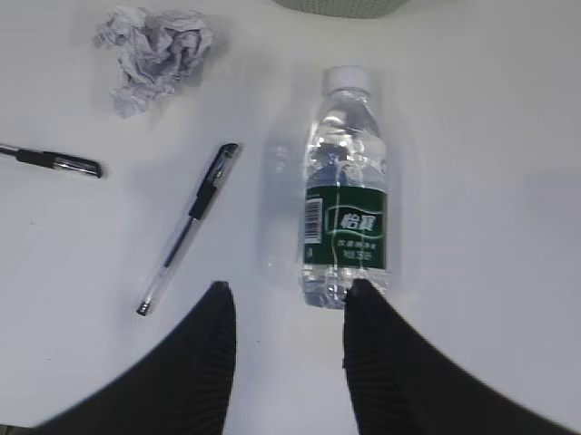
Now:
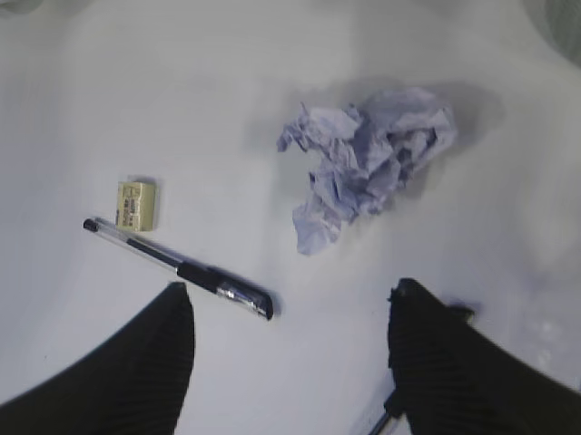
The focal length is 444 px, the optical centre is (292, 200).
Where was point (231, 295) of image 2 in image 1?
[65, 166]
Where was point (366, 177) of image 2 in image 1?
[158, 62]
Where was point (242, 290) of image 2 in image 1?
[74, 161]
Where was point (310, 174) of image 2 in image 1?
[119, 59]
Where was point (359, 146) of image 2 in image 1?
[152, 40]
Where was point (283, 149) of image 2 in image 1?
[98, 46]
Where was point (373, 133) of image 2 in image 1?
[159, 30]
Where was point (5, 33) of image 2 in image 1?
out of view
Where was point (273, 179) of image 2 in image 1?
[93, 83]
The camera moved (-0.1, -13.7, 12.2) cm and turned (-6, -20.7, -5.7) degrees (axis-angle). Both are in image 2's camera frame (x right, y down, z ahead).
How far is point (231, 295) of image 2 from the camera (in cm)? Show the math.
Match in image 1: (65, 166)
Lens distortion: small
With the camera's turn undone = (65, 166) rotated by (6, 20.7, 5.7) degrees = (247, 111)
Parallax in y = 111 - 295 = -184 px
Pixels from centre = 111 - 200 = -89 px
Depth = (focal length * move down - pixels from centre * move ahead) / parallax = (444 * (-13.7) - (-89) * 12.2) / (-184) = (-6082.8 - (-1085.8)) / (-184) = -4997 / (-184) = 27.2 cm
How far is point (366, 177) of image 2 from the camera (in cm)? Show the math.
Match in image 1: (158, 62)
Lens distortion: small
With the camera's turn undone = (158, 62) rotated by (6, 20.7, 5.7) degrees = (337, 10)
Parallax in y = 10 - 177 = -167 px
Pixels from centre = 10 - 200 = -190 px
Depth = (focal length * move down - pixels from centre * move ahead) / parallax = (444 * (-13.7) - (-190) * 12.2) / (-167) = (-6082.8 - (-2318)) / (-167) = -3764.8 / (-167) = 22.5 cm
